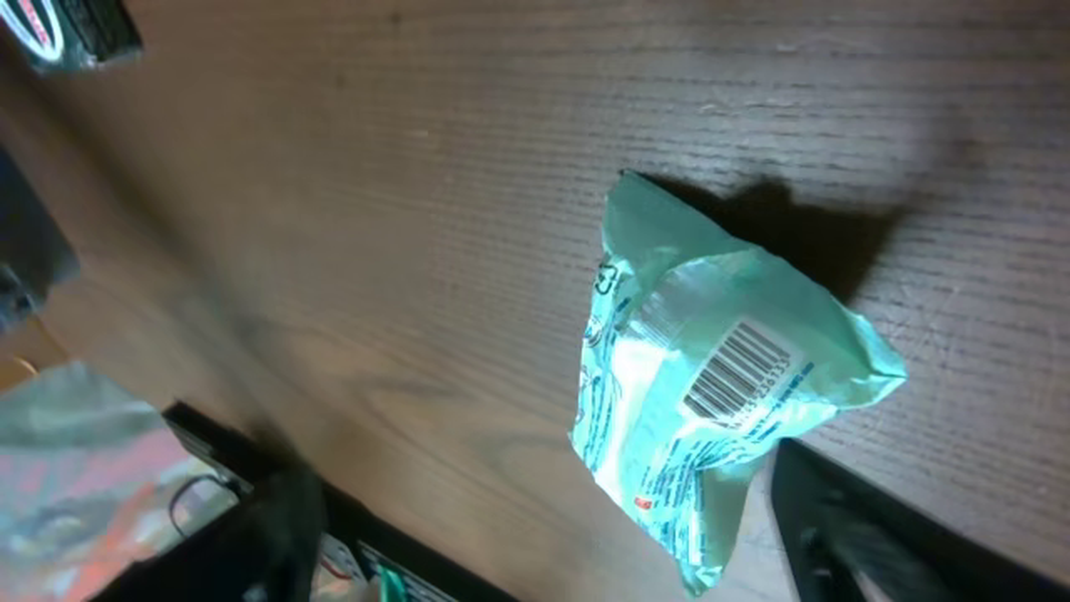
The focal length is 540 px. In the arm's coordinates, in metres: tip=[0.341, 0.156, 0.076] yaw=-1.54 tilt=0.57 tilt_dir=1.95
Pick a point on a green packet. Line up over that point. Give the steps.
Green packet: at (729, 357)
Going straight down, the gripper lands at: (641, 339)
Error right in the picture ≈ 0.020 m
Error up in the picture ≈ 0.003 m
Picture right, in the arm's axes = (cos(yaw), sin(yaw)) = (cos(-1.54), sin(-1.54)) = (0.031, -1.000)
Picture up, in the arm's axes = (-sin(yaw), cos(yaw)) = (1.000, 0.031)
Move = error right * picture right + error up * picture up = 0.020 * (0.031, -1.000) + 0.003 * (1.000, 0.031) = (0.004, -0.020) m
Target = tip + move = (0.341, 0.156) + (0.004, -0.020) = (0.345, 0.136) m
Length of the move = sqrt(0.004^2 + (-0.020)^2) = 0.02040 m
Lined up before moving (within 0.02 m)? 0.02040 >= 0.02, so no
